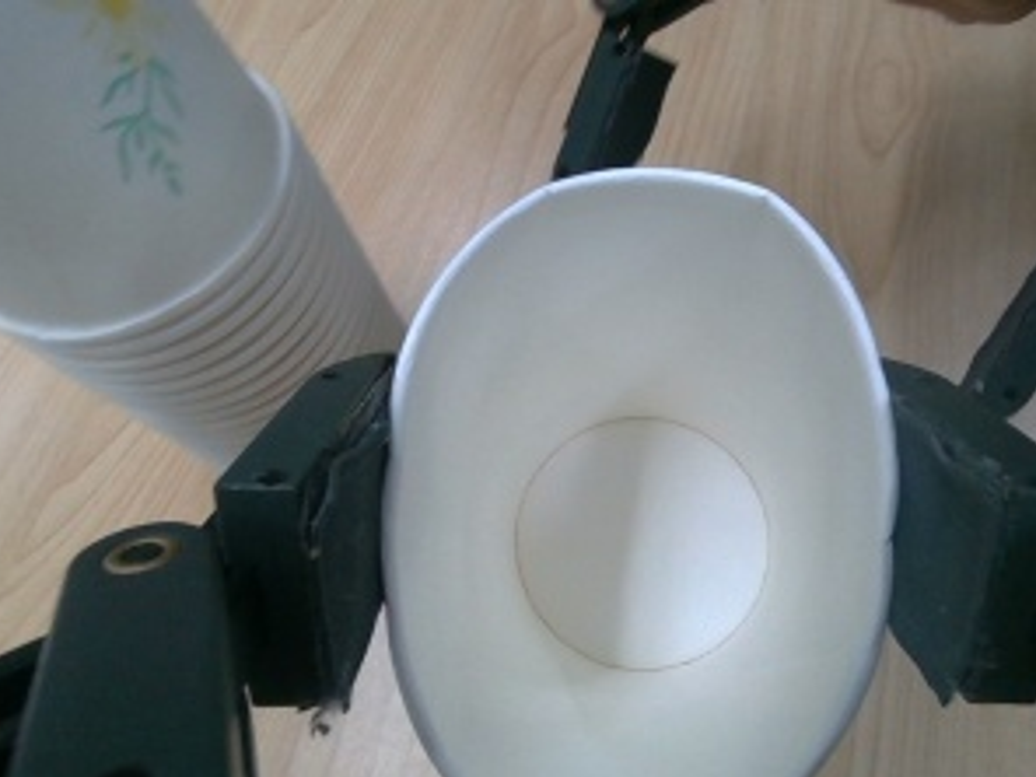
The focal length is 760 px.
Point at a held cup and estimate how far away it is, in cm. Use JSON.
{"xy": [638, 526], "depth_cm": 13.2}
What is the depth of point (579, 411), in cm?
13.1
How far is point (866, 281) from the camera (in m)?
0.241
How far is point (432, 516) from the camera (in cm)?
10.2
